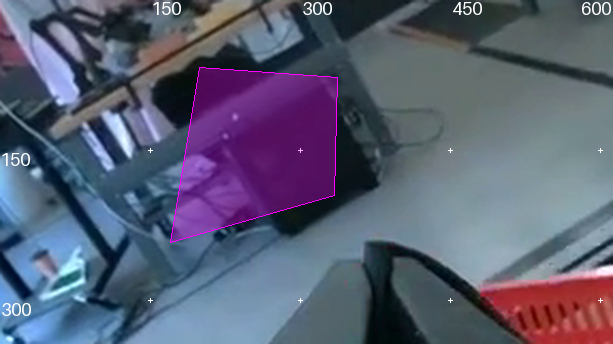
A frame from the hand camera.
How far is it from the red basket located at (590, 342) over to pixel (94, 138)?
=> 9.8 feet
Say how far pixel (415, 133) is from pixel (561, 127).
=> 2.7 feet
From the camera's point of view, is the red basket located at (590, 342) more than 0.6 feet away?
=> Yes
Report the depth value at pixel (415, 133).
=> 10.8 feet
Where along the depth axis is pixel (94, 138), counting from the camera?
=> 10.2 feet
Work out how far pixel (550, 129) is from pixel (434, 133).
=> 2.1 feet
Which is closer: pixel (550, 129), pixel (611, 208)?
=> Pixel (611, 208)
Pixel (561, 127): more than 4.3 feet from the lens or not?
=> Yes
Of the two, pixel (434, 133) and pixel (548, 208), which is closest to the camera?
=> Pixel (548, 208)
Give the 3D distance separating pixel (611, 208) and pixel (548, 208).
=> 0.7 feet
